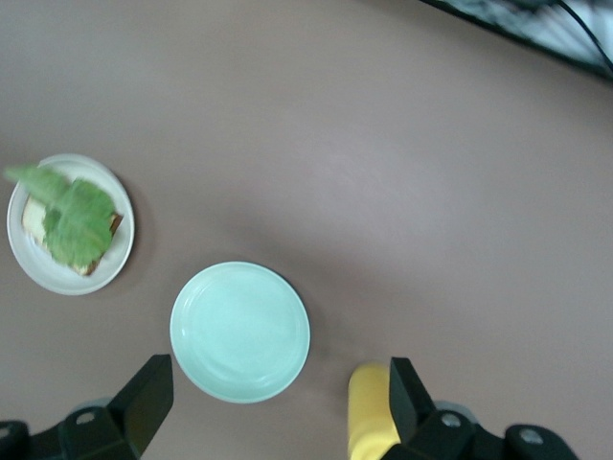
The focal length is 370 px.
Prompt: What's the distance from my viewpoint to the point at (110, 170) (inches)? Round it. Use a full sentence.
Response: The point at (110, 170) has a depth from the camera of 21 in.

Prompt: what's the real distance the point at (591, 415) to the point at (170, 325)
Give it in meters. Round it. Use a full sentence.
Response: Going straight from the point at (591, 415) to the point at (170, 325) covers 0.58 m.

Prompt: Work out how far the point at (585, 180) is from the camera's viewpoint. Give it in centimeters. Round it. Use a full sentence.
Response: The z-distance from the camera to the point at (585, 180) is 47 cm.

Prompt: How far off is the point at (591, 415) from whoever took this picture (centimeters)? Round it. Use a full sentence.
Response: The point at (591, 415) has a depth from the camera of 48 cm.

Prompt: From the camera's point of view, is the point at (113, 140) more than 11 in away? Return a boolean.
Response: True

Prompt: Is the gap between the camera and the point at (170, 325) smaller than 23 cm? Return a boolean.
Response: False

